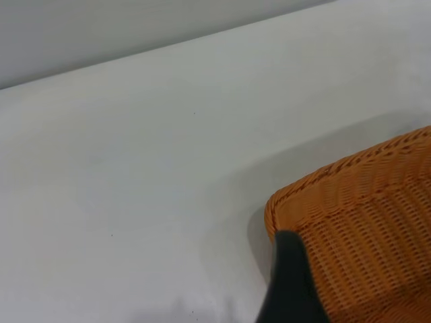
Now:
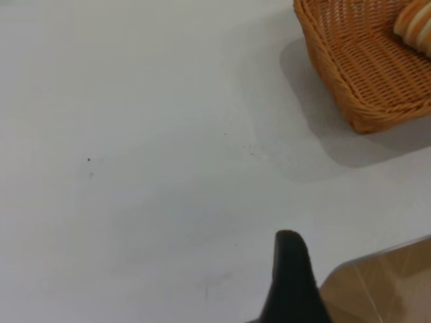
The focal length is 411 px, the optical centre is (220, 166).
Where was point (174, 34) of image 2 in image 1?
[134, 196]
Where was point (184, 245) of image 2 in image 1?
out of view
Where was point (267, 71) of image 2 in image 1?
[233, 249]
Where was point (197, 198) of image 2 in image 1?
out of view
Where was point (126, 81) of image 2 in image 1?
[80, 263]
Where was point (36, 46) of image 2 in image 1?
out of view
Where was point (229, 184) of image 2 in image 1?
out of view
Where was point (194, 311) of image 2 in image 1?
out of view
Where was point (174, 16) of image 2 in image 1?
[133, 171]
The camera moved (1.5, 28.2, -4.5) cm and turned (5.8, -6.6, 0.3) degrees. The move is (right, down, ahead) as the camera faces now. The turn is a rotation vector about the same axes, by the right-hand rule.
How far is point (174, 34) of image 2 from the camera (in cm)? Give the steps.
Match in image 1: (134, 196)
Lens distortion: small
Corrected for the turn = (134, 196) rotated by (-5.8, 6.6, -0.3) degrees = (182, 238)
Disparity in y = 238 − 34 = 204 px
Pixels from centre = 238 − 166 = 72 px
Depth = (focal length × move down − pixels from centre × move ahead) ÷ disparity = (411 × 28.2 − 72 × (-4.5)) ÷ 204 = (11590.2 − (-324)) ÷ 204 = 11914.2 ÷ 204 = 58.4 cm
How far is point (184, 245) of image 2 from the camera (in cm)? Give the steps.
Match in image 1: out of view, so can't triangulate
Estimated depth ≈ 43.8 cm
